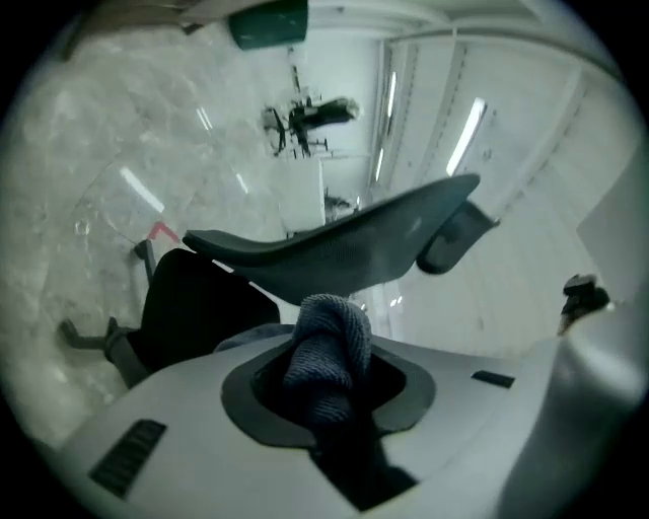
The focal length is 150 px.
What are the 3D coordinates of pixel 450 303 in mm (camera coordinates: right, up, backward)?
(2537, -924, -2535)

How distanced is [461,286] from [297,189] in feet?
11.08

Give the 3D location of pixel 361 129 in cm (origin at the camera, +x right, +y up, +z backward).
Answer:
(120.1, 429.5, -415.0)

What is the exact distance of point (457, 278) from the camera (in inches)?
93.23

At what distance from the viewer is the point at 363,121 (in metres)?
3.91

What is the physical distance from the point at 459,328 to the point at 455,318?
0.22 meters

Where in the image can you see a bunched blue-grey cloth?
[328,349]

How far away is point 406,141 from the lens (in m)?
3.66

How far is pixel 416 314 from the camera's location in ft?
13.05

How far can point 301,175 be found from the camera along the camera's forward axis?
2.37m

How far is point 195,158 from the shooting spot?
0.58 meters

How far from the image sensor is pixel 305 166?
2.43 m

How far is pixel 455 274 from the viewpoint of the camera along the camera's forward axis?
2428 millimetres
